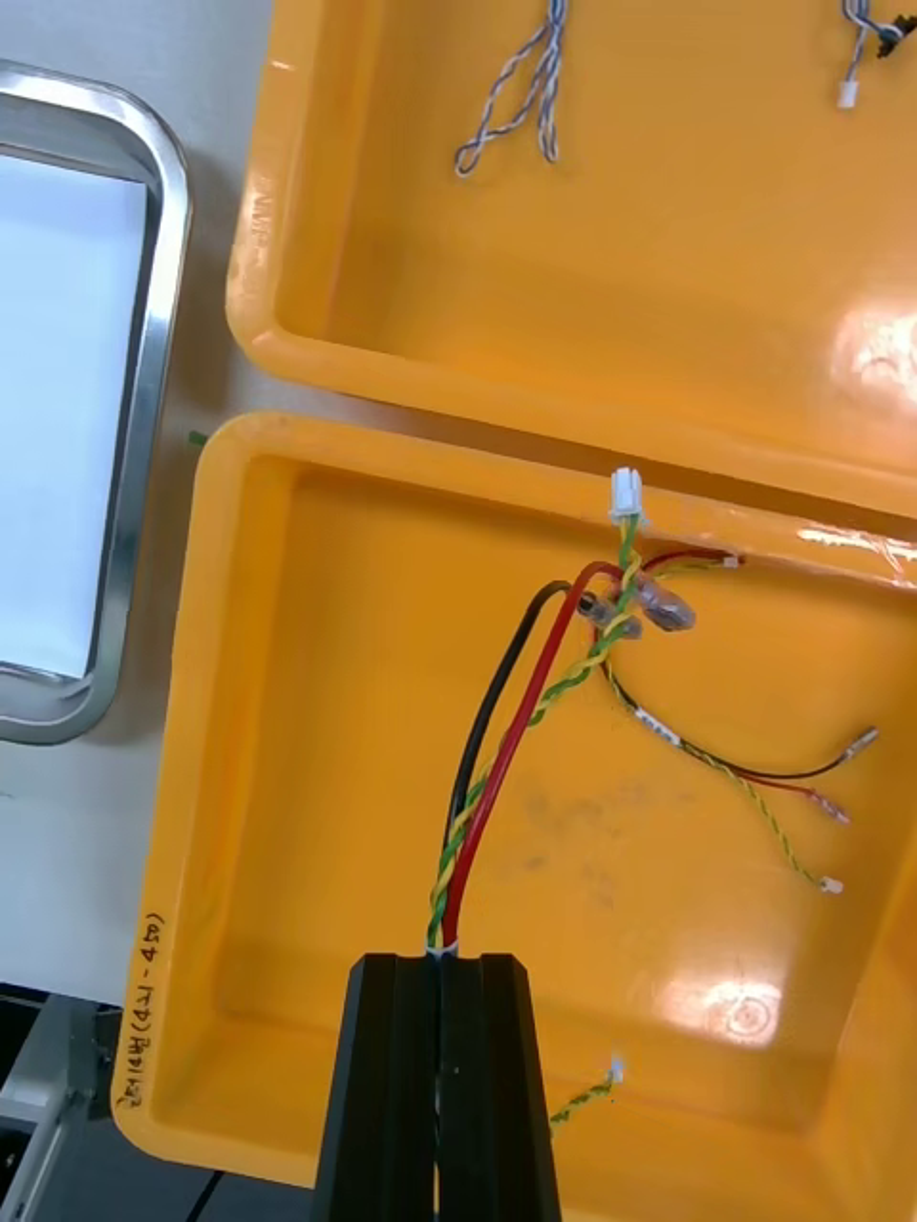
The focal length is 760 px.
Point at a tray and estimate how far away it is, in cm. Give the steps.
Location: (165, 210)
Opposite edges: (95, 84), (95, 724)
Span in the image = 724 − 84 = 640 px
Real span ≈ 24.0 cm
Depth = focal length × real span / span in the image = 760 × 24.0 / 640 = 28.5 cm
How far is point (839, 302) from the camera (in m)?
0.295
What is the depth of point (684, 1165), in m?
0.338
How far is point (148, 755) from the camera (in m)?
0.348
